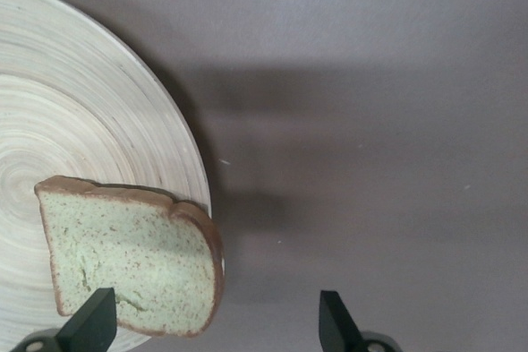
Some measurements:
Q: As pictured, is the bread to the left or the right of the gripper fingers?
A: Left.
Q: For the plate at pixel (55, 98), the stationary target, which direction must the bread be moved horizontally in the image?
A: Left.
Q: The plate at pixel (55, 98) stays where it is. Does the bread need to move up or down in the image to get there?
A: Up.
